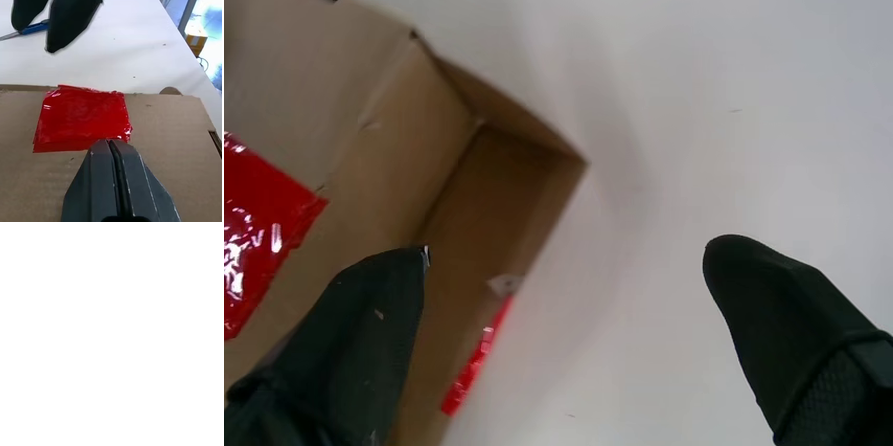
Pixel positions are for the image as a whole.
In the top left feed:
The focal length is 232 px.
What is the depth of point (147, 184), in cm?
6.5
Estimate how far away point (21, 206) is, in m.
0.090
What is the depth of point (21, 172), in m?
0.100
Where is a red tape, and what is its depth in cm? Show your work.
Position in the image: (81, 117)
Opposite edges: (38, 119), (128, 115)
Apparent size = sqrt((128 - 38)**2 + (119 - 115)**2) = 90 px
Actual size ~ 4.6 cm
Distance from the camera = focal length * actual size / apparent size = 232 * 4.6 / 90 = 11.9 cm
